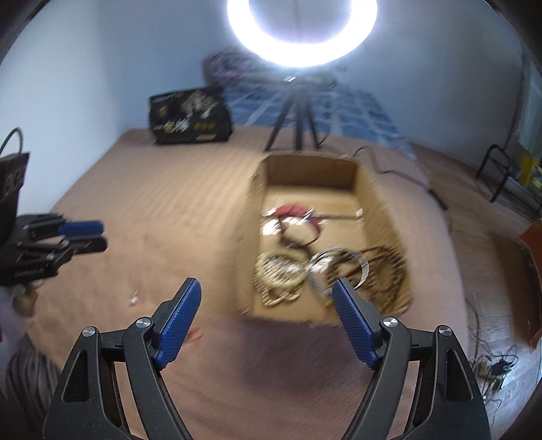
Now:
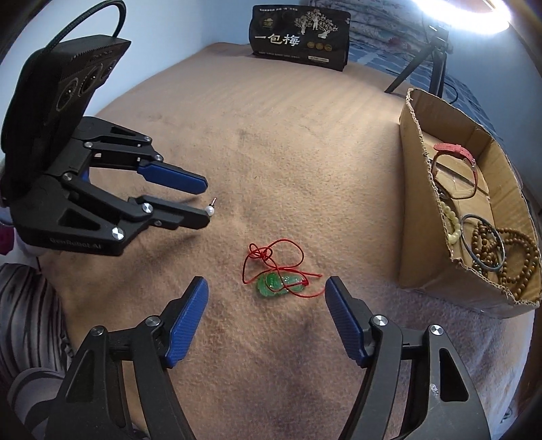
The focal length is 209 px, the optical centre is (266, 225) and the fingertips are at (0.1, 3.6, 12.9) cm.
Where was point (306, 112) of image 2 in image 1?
[187, 206]
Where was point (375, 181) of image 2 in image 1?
[229, 256]
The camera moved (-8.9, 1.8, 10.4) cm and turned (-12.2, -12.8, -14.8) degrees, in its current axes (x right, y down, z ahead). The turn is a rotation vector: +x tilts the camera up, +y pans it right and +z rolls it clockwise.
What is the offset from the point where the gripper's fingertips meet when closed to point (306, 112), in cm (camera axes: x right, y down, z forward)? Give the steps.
Match in image 1: (187, 206)
Lens distortion: too large to triangulate
Estimated depth ≈ 24.3 cm
Right of the camera ≈ 5.2 cm
Down from the camera ≈ -14.9 cm
Offset = (right, down, depth) - fingertips = (5.2, -14.9, 24.3) - (0.1, 3.6, 12.9) = (5.1, -18.5, 11.4) cm
Between the fingers? no
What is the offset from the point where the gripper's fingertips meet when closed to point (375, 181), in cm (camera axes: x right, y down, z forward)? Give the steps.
Match in image 1: (229, 256)
Lens distortion: too large to triangulate
Estimated depth ≈ 17.7 cm
Right of the camera ≈ 10.4 cm
Down from the camera ≈ -4.1 cm
Offset = (right, down, depth) - fingertips = (10.4, -4.1, 17.7) - (0.1, 3.6, 12.9) = (10.3, -7.7, 4.8) cm
Between the fingers? no
